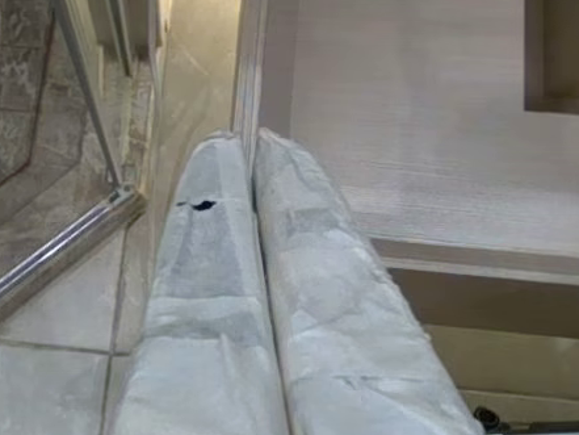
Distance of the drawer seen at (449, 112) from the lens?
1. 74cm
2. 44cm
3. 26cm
1
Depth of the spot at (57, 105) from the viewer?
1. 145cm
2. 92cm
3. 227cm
2
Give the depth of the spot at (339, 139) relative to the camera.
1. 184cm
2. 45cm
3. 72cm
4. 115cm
3
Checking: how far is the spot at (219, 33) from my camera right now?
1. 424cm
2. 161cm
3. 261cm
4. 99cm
4
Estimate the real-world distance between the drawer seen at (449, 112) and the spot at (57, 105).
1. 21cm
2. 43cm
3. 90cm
2
